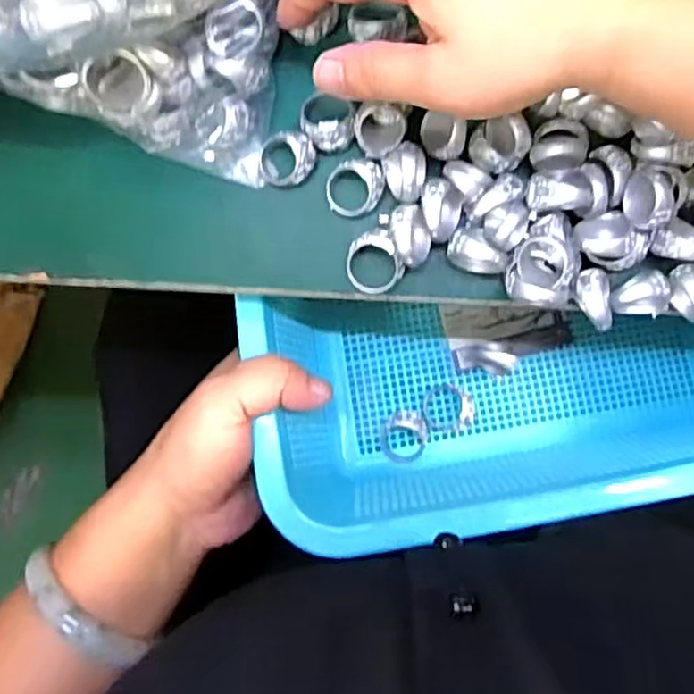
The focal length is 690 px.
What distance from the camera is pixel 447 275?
0.292 meters

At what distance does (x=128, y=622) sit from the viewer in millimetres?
307

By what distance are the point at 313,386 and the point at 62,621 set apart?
13.0cm

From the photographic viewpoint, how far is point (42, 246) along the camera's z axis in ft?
0.996

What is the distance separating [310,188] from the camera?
0.964ft

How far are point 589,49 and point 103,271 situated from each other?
0.701 feet

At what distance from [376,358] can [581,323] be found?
0.116 meters

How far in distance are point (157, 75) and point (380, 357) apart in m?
0.184

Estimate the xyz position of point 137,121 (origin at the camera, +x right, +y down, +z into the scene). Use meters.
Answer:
(-0.082, -0.092, 0.277)

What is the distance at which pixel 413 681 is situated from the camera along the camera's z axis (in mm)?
195

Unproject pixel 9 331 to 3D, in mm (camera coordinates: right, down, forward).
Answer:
(-448, -30, 992)

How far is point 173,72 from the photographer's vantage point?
272 mm

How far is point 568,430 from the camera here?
364 mm

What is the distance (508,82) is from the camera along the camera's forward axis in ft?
0.698

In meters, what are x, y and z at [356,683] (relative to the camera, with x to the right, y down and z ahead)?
(0.004, 0.088, 0.199)

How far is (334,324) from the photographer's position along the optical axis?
1.251ft
